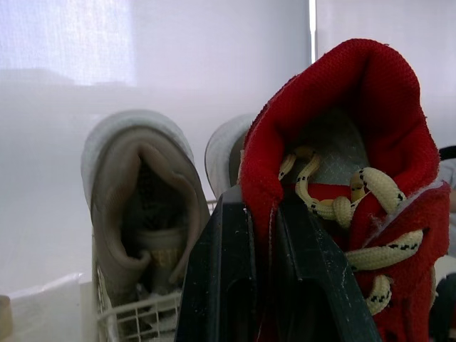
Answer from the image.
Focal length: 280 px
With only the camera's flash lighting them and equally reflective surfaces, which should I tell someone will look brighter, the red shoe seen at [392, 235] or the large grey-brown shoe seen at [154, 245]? The red shoe.
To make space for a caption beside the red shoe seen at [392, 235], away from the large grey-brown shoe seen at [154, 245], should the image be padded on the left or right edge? Right.
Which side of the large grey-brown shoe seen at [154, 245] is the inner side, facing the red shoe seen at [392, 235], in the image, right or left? Right.
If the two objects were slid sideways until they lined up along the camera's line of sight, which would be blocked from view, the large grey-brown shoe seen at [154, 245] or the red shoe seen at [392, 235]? The large grey-brown shoe.
